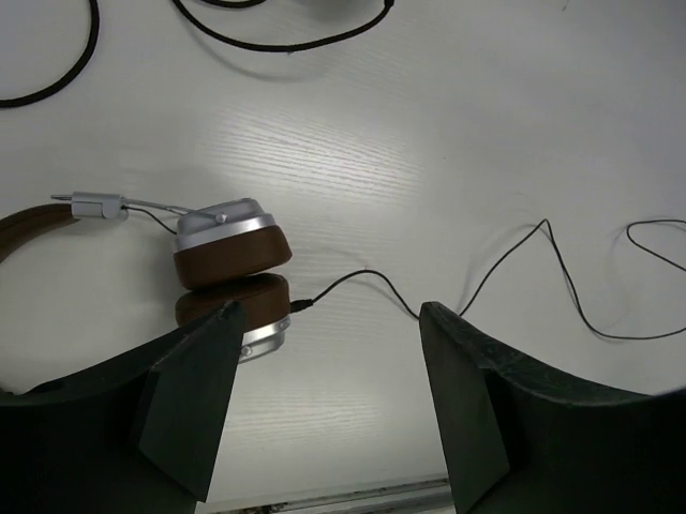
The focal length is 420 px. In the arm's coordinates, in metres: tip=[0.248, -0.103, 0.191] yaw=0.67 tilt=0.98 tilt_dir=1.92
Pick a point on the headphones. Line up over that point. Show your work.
Headphones: at (232, 253)
Going straight down, the gripper lands at: (256, 294)
Gap right in the picture ≈ -0.015 m
Gap up in the picture ≈ 0.025 m
Picture right, in the arm's axes = (cos(yaw), sin(yaw)) = (cos(0.67), sin(0.67)) = (0.784, 0.621)
Picture up, in the arm's axes = (-sin(yaw), cos(yaw)) = (-0.621, 0.784)
Move = gap right × picture right + gap up × picture up = -0.015 × (0.784, 0.621) + 0.025 × (-0.621, 0.784) = (-0.027, 0.010) m
Target = tip + move = (0.248, -0.103) + (-0.027, 0.010) = (0.221, -0.093) m
Distance to move = √((-0.027)² + 0.010²) = 0.029 m
Lined up before moving (within 0.02 m)? 0.029 ≥ 0.02, so no
